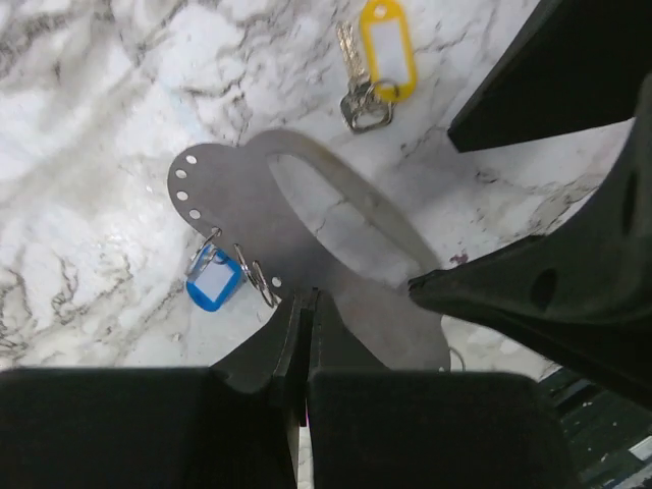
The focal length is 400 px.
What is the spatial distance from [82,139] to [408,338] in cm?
19.1

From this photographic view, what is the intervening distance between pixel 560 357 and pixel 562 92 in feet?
0.283

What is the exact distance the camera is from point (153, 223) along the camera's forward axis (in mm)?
203

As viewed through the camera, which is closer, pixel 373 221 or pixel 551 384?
pixel 373 221

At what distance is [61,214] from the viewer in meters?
0.200

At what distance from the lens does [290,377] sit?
76mm

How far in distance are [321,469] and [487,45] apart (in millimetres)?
220

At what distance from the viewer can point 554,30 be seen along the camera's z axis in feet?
0.374

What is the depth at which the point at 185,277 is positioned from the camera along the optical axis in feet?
0.687

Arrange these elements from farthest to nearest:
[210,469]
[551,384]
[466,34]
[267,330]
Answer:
[551,384]
[466,34]
[267,330]
[210,469]

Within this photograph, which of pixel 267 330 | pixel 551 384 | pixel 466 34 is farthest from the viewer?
pixel 551 384

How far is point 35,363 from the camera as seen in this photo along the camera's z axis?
0.214m

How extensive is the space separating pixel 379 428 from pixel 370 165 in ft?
0.604

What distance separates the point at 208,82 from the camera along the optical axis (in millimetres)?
192

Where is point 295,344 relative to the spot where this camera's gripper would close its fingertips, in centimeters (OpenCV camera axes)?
(-0.1, 0.3, -5.7)

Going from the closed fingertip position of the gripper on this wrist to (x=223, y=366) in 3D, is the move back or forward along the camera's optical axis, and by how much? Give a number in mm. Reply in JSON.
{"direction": "back", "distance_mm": 70}

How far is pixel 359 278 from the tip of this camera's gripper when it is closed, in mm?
70

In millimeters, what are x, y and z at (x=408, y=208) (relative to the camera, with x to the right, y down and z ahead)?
(41, -22, 210)

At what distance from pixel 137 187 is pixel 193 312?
0.070 meters

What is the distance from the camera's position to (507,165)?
209 mm

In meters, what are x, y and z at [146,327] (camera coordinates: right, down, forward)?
(-0.099, 0.042, 0.214)

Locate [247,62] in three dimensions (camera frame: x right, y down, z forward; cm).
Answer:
(-4.0, -9.0, 19.1)

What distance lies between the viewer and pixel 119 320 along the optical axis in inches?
8.36

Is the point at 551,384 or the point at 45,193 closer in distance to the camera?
the point at 45,193

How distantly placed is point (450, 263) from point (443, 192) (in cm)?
3.9

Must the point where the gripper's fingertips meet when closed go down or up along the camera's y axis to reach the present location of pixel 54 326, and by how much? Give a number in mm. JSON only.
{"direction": "down", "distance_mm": 22}
